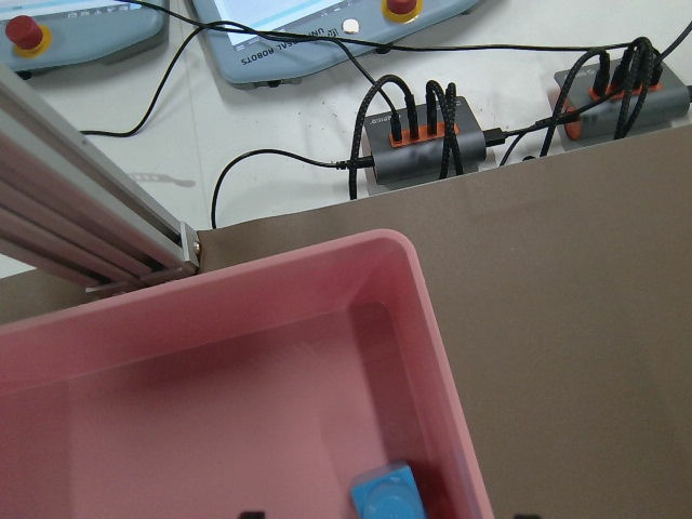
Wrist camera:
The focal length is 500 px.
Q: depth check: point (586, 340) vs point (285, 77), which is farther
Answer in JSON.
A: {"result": "point (285, 77)"}
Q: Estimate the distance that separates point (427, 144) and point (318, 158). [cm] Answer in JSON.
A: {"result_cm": 10.3}
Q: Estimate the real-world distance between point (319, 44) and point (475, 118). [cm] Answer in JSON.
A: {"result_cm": 15.8}
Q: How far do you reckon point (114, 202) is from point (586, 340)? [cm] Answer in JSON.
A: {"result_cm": 26.5}
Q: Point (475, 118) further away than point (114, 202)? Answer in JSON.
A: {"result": true}
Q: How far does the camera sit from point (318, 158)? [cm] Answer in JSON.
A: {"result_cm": 46.2}
